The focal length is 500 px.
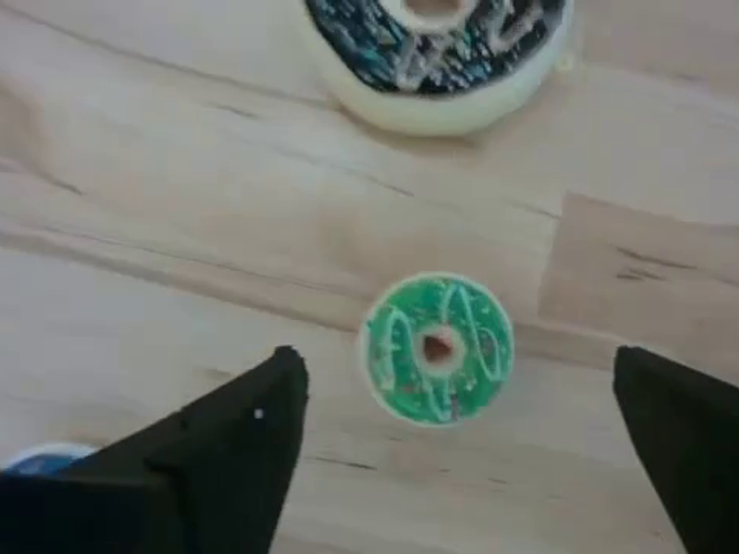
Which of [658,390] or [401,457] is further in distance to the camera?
[401,457]

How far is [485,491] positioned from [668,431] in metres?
0.100

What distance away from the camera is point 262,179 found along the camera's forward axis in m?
0.171

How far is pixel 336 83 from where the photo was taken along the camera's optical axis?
5.92 inches

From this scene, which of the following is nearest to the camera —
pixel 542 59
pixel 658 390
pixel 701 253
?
pixel 658 390

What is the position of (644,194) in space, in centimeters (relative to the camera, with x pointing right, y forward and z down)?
(9.2, 16.0, -2.8)

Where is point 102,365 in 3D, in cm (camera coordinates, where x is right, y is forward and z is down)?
(-9.1, 18.0, 3.1)

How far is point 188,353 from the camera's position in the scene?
0.177m

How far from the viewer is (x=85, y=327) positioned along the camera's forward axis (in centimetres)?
18.0

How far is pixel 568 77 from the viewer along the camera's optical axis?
16.0 cm

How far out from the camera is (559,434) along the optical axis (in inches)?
6.55

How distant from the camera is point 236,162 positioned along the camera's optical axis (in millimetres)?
172

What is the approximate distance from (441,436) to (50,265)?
14.6 cm

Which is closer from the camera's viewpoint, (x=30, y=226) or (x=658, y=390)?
(x=658, y=390)

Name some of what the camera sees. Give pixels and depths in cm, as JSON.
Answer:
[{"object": "small green donut", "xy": [439, 347], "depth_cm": 15.4}]

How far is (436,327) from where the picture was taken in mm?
154

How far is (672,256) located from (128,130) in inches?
7.40

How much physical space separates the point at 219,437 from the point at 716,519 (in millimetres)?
75
